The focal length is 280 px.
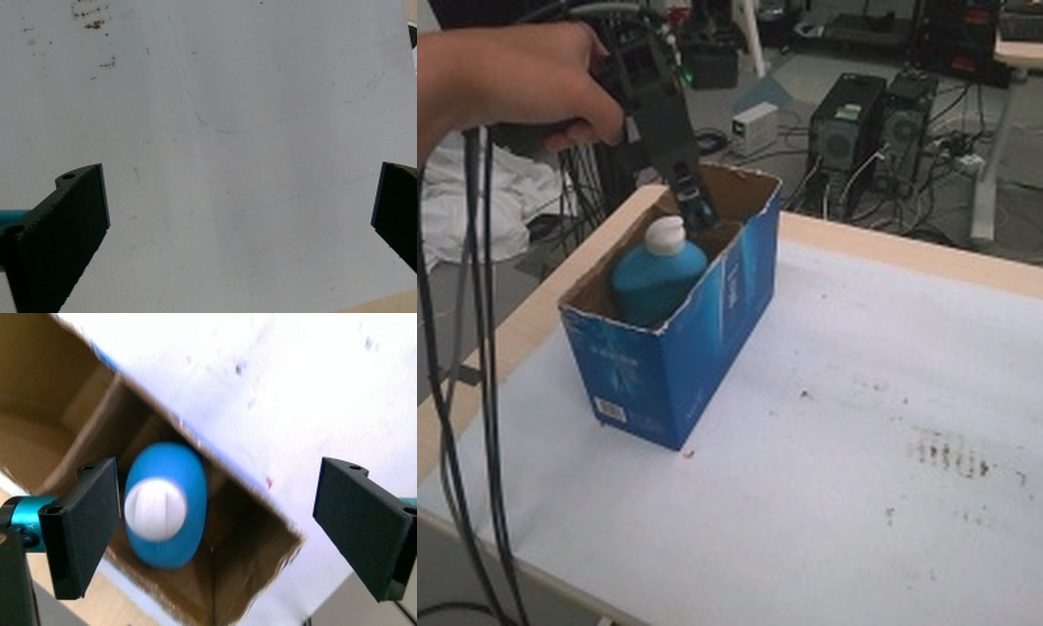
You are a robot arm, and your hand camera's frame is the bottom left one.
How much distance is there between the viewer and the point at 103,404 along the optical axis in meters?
0.168

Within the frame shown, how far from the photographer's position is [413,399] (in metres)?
0.326

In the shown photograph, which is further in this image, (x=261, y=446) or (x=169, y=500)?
(x=261, y=446)

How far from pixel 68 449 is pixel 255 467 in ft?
0.683

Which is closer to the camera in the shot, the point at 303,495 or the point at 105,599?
the point at 303,495

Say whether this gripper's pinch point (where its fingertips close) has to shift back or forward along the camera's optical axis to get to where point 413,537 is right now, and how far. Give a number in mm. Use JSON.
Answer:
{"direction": "back", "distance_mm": 46}

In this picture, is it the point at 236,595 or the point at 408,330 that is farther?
the point at 408,330

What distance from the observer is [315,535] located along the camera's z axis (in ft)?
1.129

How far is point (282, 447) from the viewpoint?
1.099ft

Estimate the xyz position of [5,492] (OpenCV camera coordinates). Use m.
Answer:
(-0.276, 0.031, 0.368)

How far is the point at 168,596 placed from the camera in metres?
0.194

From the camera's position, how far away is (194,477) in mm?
173

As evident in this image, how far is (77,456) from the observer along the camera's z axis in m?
0.180

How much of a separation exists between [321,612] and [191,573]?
206 mm

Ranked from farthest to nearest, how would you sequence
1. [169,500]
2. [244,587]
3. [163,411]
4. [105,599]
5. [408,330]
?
[105,599], [408,330], [244,587], [163,411], [169,500]

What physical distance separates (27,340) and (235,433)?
220 millimetres

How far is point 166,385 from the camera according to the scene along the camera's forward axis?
13.04 inches

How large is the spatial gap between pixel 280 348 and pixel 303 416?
8.1cm

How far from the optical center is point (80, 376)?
1.018ft

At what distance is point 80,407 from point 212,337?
0.178m

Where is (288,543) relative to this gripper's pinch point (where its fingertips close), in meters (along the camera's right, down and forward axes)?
(0.049, 0.041, 0.076)

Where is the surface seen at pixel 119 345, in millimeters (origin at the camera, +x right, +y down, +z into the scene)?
(-106, -147, 328)

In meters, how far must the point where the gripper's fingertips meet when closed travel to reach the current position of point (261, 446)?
0.231

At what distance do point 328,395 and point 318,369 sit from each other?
0.032 metres

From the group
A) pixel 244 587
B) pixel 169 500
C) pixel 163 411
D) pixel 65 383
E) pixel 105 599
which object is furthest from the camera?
pixel 105 599

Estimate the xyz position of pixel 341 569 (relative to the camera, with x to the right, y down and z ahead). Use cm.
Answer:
(16.0, 12.0, 34.7)

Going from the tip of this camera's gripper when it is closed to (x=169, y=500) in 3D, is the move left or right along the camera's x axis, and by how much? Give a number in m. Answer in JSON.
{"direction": "left", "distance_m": 0.023}
